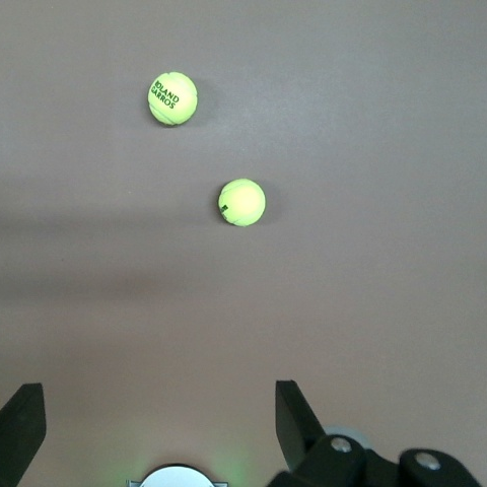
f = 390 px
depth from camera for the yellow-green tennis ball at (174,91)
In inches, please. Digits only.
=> 20.3
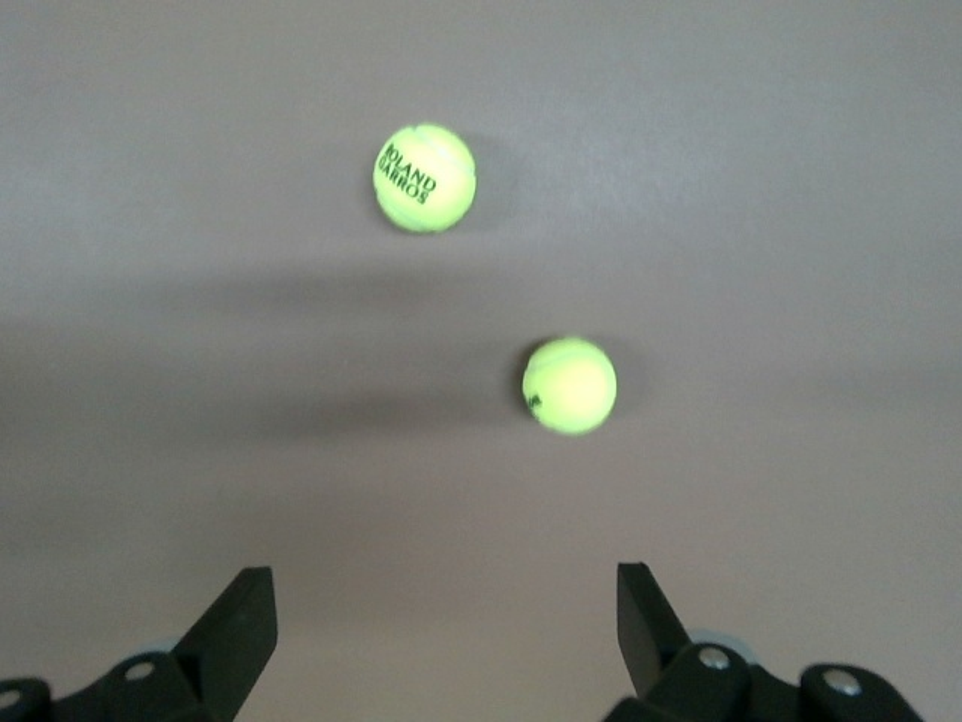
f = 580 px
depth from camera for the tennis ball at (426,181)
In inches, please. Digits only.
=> 14.2
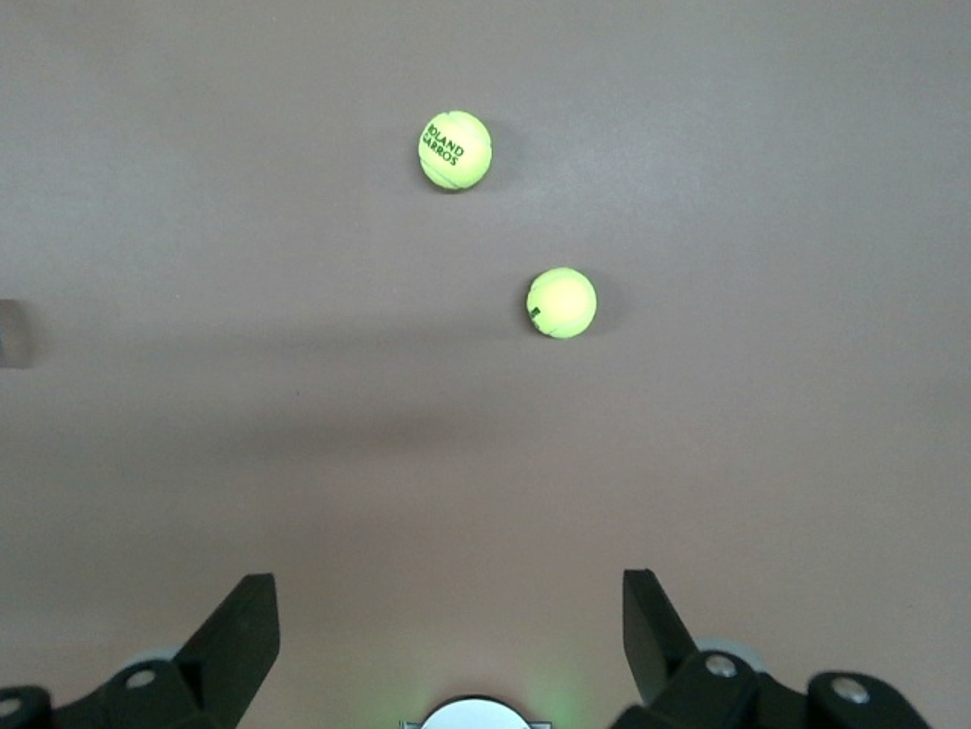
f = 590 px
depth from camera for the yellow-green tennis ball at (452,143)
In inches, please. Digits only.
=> 20.5
